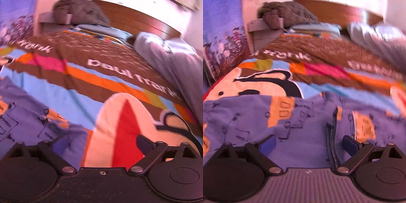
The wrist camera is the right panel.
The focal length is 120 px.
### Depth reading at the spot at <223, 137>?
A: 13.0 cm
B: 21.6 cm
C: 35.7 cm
A

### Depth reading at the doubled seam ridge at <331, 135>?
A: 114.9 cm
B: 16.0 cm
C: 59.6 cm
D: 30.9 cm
B

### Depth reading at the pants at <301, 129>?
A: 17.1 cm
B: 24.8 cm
A

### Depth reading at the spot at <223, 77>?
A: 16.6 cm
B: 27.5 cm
B

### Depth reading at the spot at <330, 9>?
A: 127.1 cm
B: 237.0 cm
A

